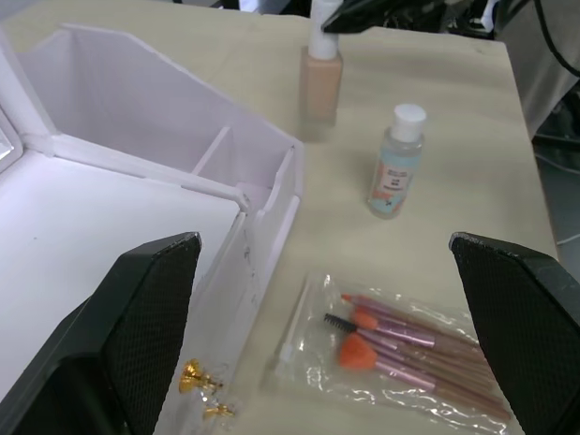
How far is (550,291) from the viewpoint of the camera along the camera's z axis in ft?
0.21

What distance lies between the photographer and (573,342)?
5.8 cm

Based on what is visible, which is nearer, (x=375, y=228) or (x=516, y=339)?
(x=516, y=339)

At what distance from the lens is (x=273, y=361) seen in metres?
0.26

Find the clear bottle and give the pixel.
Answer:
(396, 161)

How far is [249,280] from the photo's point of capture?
22.6 centimetres

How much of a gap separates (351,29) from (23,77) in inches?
9.06

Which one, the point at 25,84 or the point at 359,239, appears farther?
the point at 359,239

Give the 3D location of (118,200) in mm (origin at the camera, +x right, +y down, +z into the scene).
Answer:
(-86, -9, 186)

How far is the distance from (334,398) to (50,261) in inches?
7.21

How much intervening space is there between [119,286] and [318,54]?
0.986ft

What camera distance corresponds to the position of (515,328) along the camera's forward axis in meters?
0.07

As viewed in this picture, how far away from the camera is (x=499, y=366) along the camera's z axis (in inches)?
3.06

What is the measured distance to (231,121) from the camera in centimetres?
28.2

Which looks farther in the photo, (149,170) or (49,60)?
(49,60)

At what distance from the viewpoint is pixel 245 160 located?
1.007ft

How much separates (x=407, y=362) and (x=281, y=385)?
3.40 inches

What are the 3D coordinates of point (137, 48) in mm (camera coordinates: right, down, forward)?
(-110, -122, 263)
